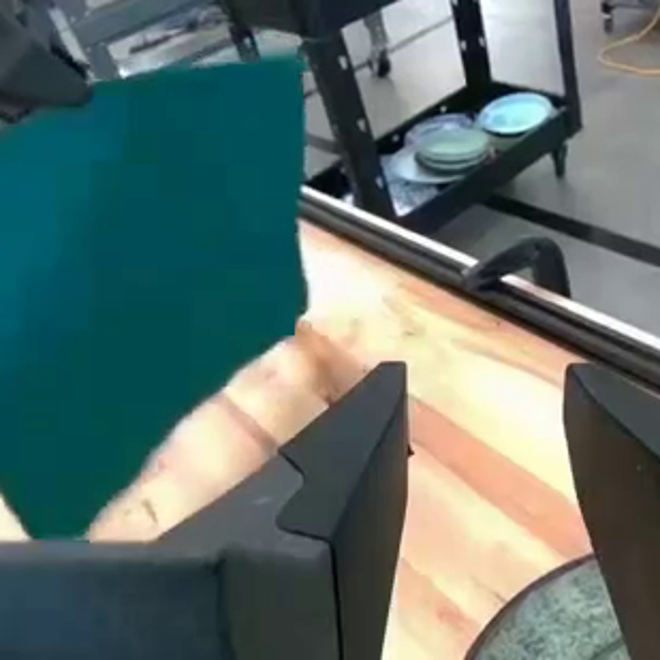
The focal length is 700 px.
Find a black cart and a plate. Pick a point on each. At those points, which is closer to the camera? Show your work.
Black cart: at (306, 11), depth ≈ 143.9 cm
Plate: at (520, 112), depth ≈ 208.0 cm
Compare the depths: 143.9 < 208.0
Closer to the camera: black cart
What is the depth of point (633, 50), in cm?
288.7
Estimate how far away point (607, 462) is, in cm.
8.7
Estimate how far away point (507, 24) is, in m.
3.341
